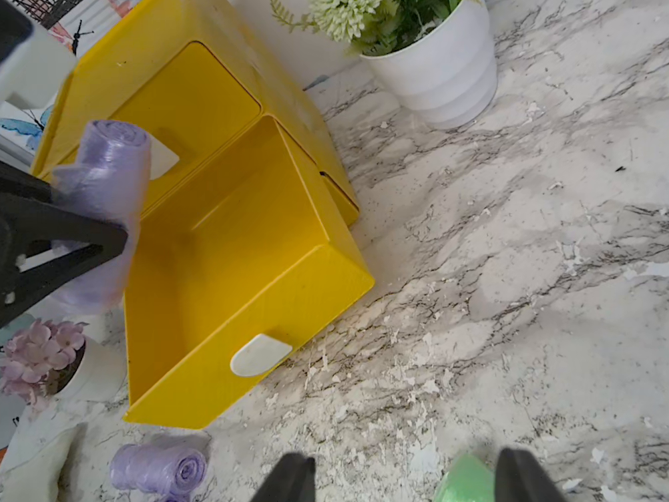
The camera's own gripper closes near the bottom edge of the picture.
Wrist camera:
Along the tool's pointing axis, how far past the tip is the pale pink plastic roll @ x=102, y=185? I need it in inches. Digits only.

5.7

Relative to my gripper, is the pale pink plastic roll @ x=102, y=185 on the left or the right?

left

